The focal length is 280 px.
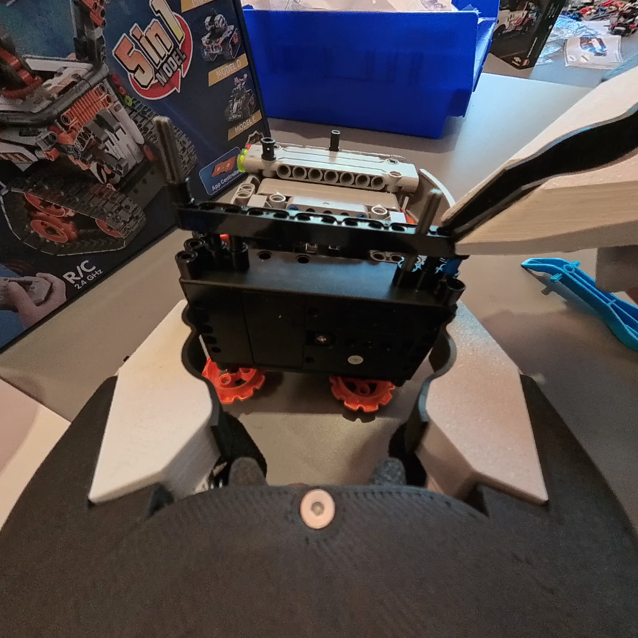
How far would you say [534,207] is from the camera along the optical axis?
77 millimetres

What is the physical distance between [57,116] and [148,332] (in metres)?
0.148

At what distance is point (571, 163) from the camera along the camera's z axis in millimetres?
84

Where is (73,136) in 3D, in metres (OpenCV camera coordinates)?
(-0.163, -0.121, 0.184)

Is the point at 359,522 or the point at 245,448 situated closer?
the point at 359,522

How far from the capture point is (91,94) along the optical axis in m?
0.180

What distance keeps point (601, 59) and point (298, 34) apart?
159.6 cm

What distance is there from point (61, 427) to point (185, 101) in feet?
0.842

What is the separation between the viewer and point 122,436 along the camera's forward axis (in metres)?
0.066

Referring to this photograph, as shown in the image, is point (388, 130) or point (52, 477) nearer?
point (52, 477)

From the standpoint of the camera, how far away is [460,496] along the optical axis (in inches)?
2.42

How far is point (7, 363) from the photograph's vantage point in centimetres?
20.9

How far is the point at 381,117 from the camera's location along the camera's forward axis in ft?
1.039

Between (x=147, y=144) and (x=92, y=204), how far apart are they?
6.3cm

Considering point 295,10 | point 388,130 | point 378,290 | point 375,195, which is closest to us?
point 378,290

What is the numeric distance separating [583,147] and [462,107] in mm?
264

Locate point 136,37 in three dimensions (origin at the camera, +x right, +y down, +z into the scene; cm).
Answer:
(-12.1, -18.7, 18.3)

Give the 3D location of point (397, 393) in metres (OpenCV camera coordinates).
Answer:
(0.050, 0.048, 0.176)

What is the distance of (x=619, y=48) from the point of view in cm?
112.7

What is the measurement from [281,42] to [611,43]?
5.784 feet

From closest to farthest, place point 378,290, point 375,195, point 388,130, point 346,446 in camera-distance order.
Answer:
point 378,290 → point 375,195 → point 346,446 → point 388,130

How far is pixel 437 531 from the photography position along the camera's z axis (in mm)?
46

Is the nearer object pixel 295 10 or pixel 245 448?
pixel 245 448
